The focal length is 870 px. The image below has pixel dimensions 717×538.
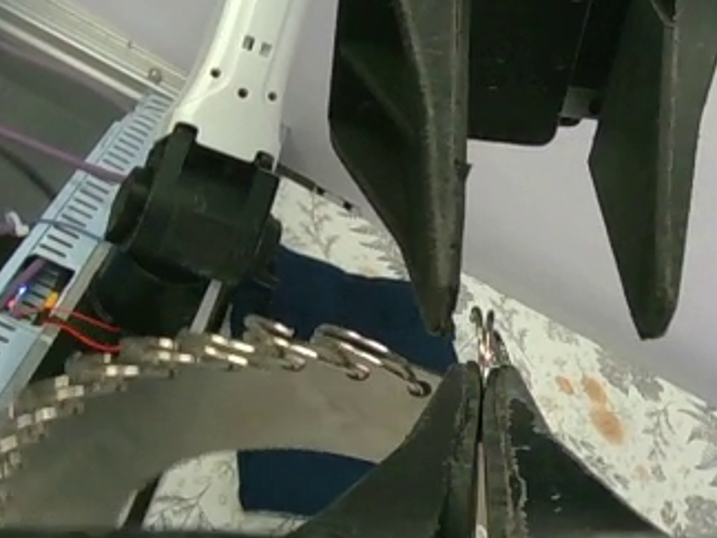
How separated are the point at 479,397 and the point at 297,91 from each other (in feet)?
2.391

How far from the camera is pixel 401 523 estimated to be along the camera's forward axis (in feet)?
0.266

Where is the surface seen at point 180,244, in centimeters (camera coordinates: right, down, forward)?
(-9.7, -1.3, 49.9)

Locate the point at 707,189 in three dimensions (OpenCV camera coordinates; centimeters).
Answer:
(34.5, -8.0, 82.2)

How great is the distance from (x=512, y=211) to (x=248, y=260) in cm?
42.6

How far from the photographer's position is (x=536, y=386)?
2.509 ft

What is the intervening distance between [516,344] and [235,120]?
39.2 centimetres

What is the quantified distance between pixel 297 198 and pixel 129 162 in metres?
0.149

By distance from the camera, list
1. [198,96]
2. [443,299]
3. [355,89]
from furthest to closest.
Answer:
[198,96], [355,89], [443,299]

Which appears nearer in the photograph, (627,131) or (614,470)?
(627,131)

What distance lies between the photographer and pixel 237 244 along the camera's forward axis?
1.659ft

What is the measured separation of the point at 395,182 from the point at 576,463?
10.4cm

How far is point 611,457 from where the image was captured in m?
0.748

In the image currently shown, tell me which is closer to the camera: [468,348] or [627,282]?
[627,282]

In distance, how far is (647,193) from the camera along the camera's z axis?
17.5 cm

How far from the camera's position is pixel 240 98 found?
507mm

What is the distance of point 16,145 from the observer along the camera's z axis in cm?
67.8

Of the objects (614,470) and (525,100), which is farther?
(614,470)

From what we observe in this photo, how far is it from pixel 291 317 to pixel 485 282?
0.342 m

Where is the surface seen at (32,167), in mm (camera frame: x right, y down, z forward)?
(-233, -74, 668)

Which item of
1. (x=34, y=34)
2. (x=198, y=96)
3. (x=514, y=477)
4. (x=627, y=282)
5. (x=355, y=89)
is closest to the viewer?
(x=514, y=477)

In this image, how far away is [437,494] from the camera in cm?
8.8

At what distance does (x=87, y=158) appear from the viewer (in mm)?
684
